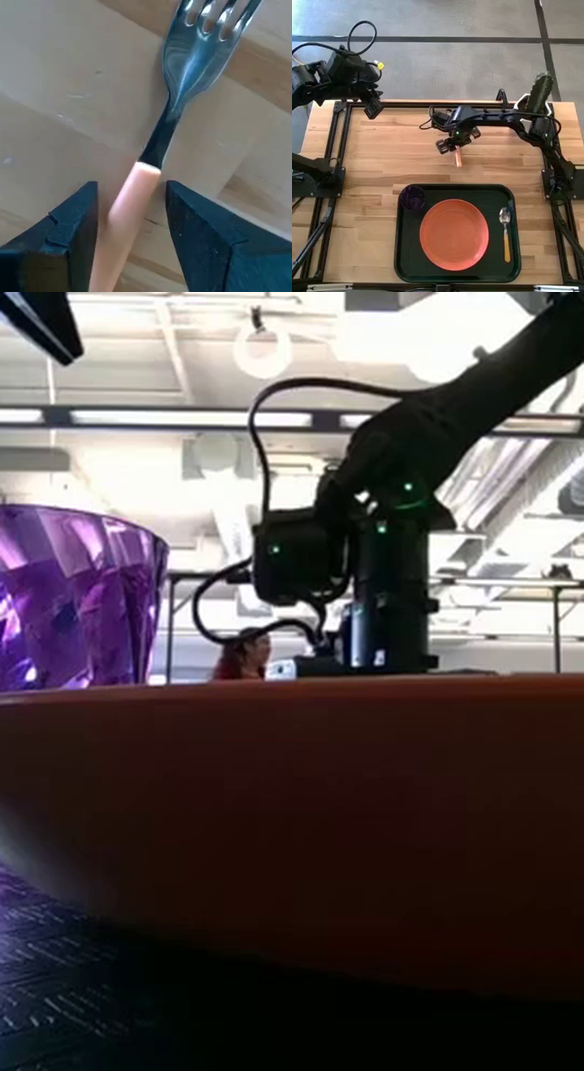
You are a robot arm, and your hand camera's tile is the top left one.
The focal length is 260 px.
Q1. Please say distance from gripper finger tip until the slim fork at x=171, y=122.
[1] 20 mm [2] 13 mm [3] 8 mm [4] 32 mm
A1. [4]

